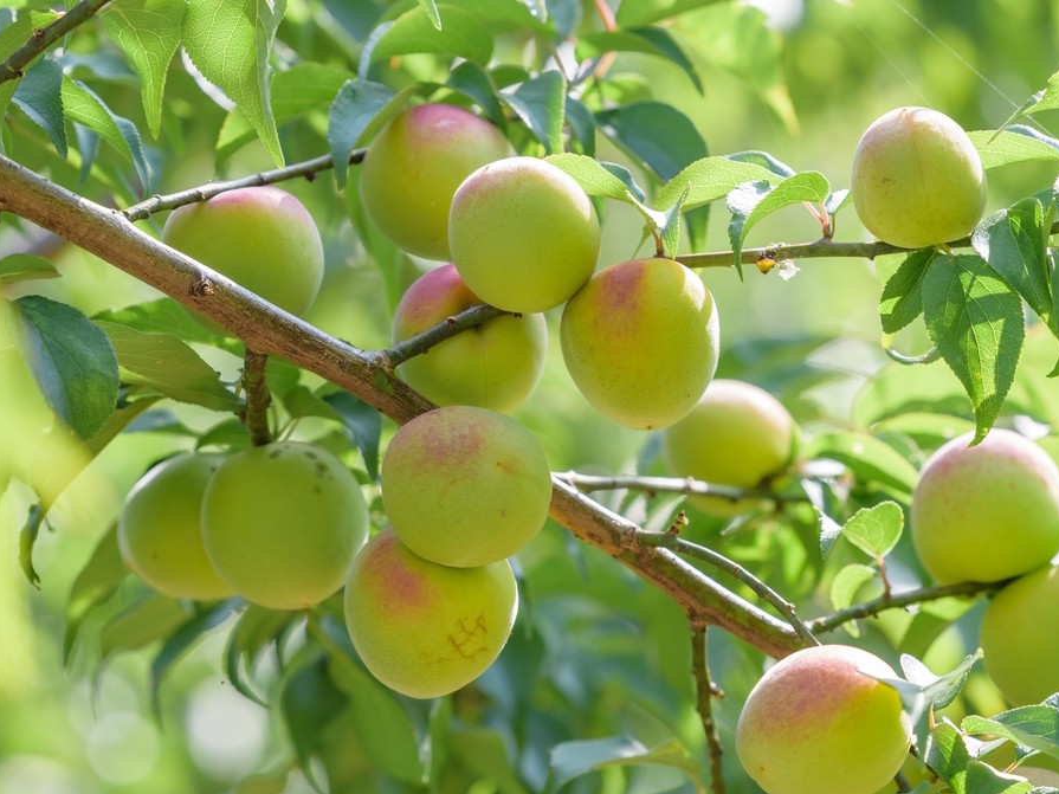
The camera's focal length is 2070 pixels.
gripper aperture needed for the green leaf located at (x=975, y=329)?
A gripper closing on the green leaf located at (x=975, y=329) needs an opening of about 2.3 centimeters.

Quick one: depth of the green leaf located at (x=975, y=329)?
Relative to the camera, the green leaf located at (x=975, y=329) sits at a depth of 49.6 centimeters.

